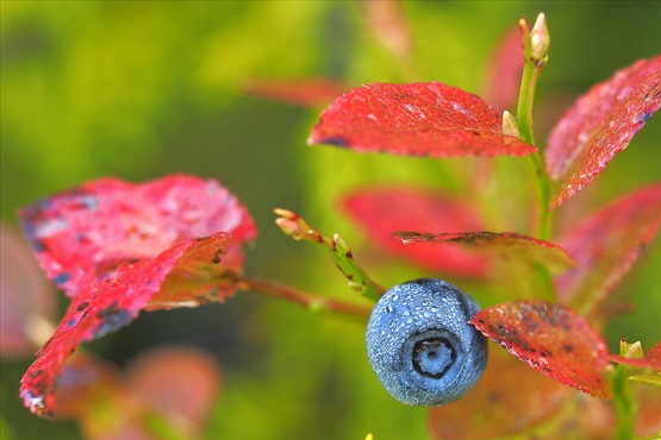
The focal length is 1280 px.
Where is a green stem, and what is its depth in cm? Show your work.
Location: (528, 133)
Endpoints: (523, 19), (542, 238)
Apparent size = √((542 − 523)² + (238 − 19)²) = 220 px
True size ≈ 1.4 cm
Distance from the camera = focal length × true size ÷ apparent size = 1280 × 1.4 ÷ 220 = 8.1 cm
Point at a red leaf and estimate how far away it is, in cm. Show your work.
Location: (128, 225)
Endpoints: (30, 239), (244, 208)
Apparent size = √((244 − 30)² + (239 − 208)²) = 216 px
True size ≈ 1.6 cm
Distance from the camera = focal length × true size ÷ apparent size = 1280 × 1.6 ÷ 216 = 9.5 cm
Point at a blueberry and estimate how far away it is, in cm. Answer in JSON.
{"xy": [425, 343], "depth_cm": 8.4}
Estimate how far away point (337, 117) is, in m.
0.074
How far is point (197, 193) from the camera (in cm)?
9.2
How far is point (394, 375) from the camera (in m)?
0.083
